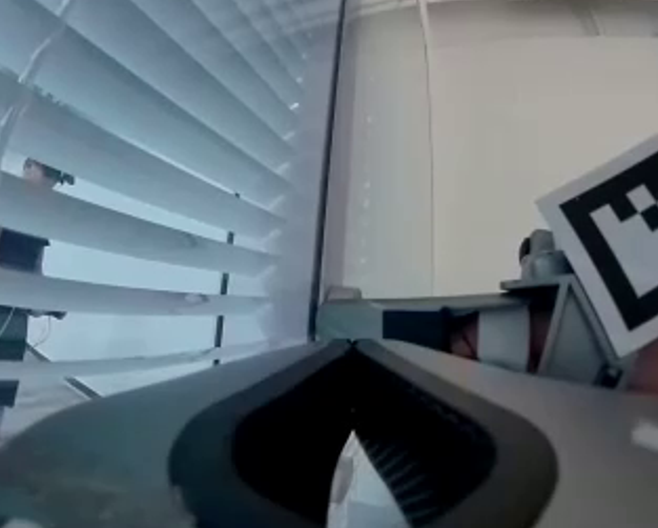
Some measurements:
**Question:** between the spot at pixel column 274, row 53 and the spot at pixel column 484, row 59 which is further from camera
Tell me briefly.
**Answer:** The spot at pixel column 484, row 59 is more distant.

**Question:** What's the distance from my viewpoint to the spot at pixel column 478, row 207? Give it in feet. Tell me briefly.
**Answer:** I'd say 4.7 ft.

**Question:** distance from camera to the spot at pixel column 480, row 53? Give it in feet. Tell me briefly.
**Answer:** About 4.8 ft from the camera.

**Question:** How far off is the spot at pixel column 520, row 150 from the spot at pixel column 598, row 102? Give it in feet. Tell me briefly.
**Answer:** That's roughly 2.0 ft.

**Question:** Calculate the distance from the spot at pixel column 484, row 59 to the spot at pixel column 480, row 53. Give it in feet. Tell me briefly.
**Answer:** Around 0.2 ft.

